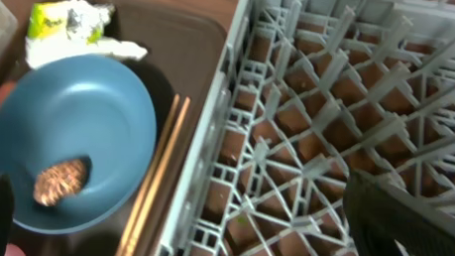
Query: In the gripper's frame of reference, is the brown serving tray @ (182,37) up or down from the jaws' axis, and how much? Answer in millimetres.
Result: 59 millimeters down
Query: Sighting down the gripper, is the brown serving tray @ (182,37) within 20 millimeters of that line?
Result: no
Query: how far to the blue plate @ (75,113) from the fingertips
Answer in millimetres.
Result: roughly 349 millimeters
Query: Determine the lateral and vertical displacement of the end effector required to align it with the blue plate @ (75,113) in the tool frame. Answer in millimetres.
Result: 139 millimeters left, 139 millimeters down
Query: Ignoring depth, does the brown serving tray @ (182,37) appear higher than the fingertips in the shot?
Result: yes
